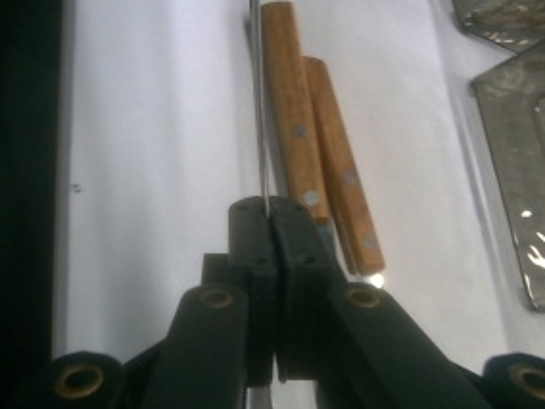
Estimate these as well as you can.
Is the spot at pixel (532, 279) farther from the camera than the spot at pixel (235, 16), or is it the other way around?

spot at pixel (532, 279)

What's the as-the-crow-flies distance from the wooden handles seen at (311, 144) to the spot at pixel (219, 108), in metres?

0.039

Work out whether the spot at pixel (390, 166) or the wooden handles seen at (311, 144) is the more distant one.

spot at pixel (390, 166)

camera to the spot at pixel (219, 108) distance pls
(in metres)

0.164

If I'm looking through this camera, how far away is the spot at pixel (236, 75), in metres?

0.174

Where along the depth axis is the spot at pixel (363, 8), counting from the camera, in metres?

0.241

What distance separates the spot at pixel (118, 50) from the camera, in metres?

0.145

